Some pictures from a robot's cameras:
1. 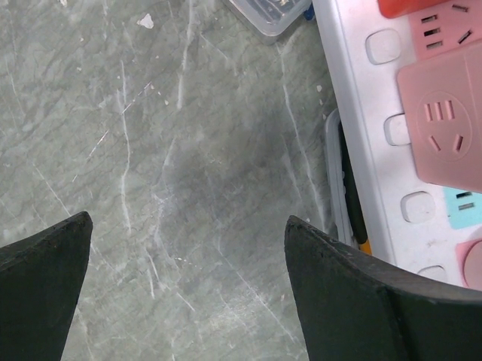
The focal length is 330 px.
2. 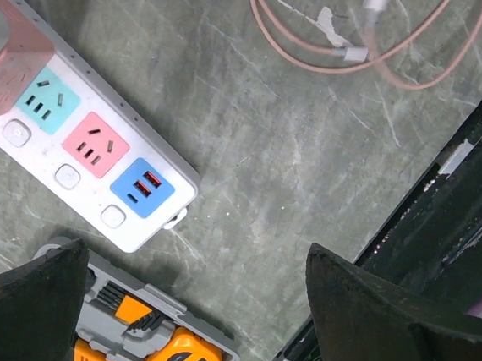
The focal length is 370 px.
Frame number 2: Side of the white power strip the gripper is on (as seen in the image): right
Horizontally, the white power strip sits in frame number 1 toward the right.
